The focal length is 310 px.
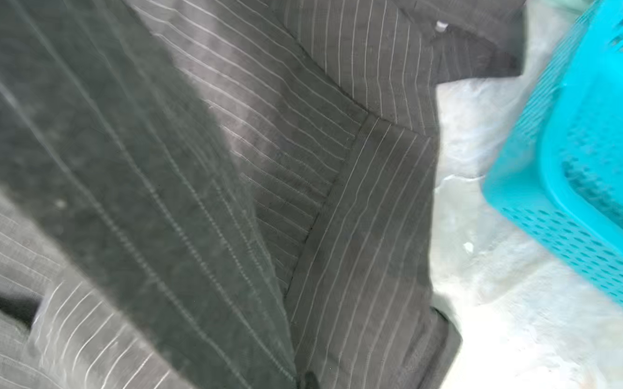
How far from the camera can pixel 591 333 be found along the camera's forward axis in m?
0.297

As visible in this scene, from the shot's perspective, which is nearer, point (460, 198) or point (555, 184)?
point (555, 184)

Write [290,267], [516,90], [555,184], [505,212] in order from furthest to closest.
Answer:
[516,90] > [505,212] > [290,267] > [555,184]

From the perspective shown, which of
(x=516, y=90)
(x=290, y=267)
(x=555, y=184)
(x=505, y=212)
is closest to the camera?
(x=555, y=184)

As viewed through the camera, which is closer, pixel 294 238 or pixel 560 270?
pixel 294 238

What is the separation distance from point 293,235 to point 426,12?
8.89 inches

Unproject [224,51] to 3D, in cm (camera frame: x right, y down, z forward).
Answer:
(-7.3, -11.1, 26.4)

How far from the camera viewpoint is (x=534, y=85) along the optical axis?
32.2 cm

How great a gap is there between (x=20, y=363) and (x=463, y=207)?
0.361 meters

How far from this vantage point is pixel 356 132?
0.910 ft

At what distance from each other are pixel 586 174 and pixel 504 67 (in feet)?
0.402

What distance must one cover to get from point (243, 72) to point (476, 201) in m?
0.229

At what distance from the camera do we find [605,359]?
296mm

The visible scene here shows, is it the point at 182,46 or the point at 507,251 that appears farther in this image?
the point at 507,251

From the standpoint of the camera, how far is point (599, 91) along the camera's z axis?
0.330m

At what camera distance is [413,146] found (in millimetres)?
285

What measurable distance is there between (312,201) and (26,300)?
8.60 inches

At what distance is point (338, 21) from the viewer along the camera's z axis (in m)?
0.288

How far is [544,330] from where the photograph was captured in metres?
0.288

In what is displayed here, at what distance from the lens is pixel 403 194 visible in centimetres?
27.8

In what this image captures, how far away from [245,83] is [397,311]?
217mm

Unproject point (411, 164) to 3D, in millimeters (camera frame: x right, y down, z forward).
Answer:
(87, -24, 283)

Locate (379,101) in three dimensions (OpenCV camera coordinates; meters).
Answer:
(0.059, -0.076, 0.285)
